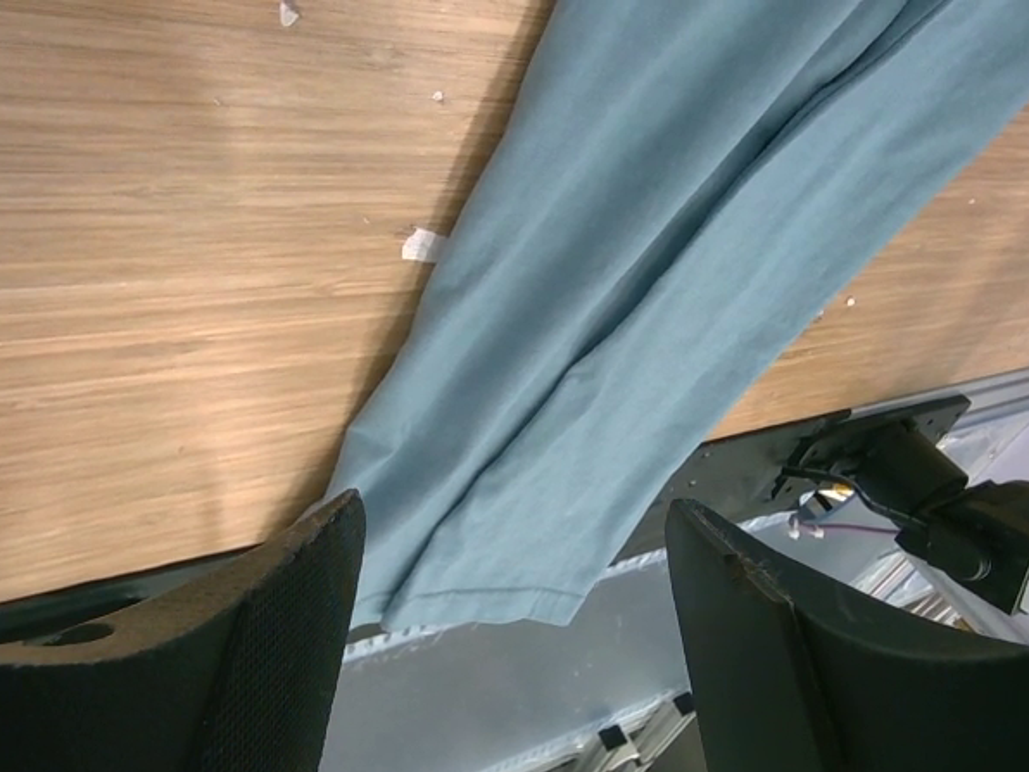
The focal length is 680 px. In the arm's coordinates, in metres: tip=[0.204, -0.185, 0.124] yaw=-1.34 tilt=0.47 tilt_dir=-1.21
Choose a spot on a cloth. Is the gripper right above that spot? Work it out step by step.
Cloth: at (703, 164)
Where the gripper would land: (363, 244)
Error right in the picture ~ 0.118 m
Error up in the picture ~ 0.010 m
Picture right, in the arm's axes = (cos(yaw), sin(yaw)) = (cos(-1.34), sin(-1.34)) = (0.229, -0.973)
Picture up, in the arm's axes = (-sin(yaw), cos(yaw)) = (0.973, 0.229)
Move = error right * picture right + error up * picture up = 0.118 * (0.229, -0.973) + 0.010 * (0.973, 0.229) = (0.037, -0.113) m
Goal = tip + move = (0.204, -0.185) + (0.037, -0.113) = (0.241, -0.298) m
Distance to move = sqrt(0.037**2 + (-0.113)**2) = 0.119 m
Lined up (within 0.02 m)? 0.119 >= 0.02, so no
